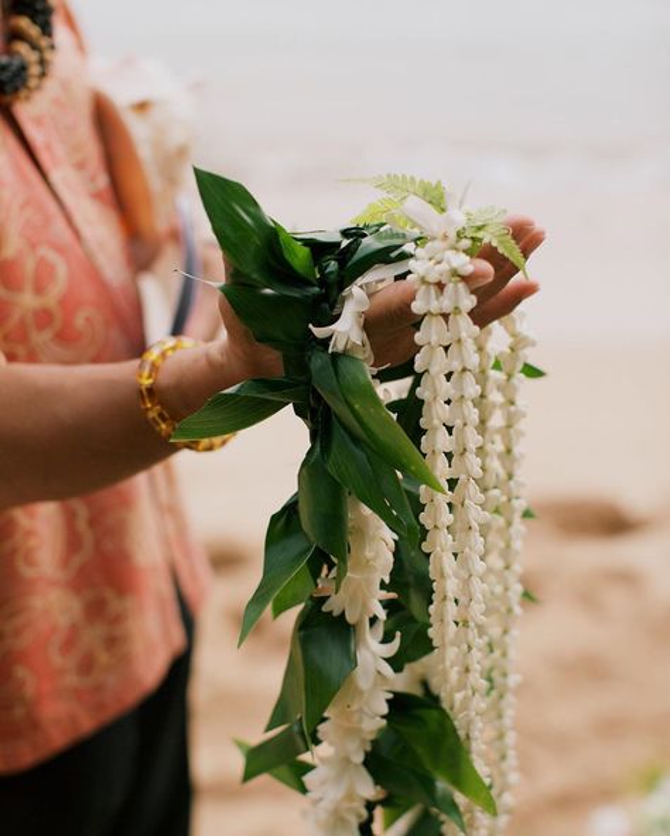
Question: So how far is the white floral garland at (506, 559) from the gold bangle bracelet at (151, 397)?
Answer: 0.220 metres

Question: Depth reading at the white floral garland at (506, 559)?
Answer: 0.922 metres

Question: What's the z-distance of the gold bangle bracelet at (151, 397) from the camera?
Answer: 0.926 metres

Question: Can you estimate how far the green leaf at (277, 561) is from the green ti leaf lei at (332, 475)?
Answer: 0.060 metres

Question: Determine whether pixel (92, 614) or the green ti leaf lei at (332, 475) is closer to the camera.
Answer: The green ti leaf lei at (332, 475)

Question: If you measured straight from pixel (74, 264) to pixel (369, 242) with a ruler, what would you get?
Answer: 0.359 metres

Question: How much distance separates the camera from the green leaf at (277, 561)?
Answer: 0.846 metres

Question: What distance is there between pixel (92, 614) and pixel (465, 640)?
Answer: 0.441 metres

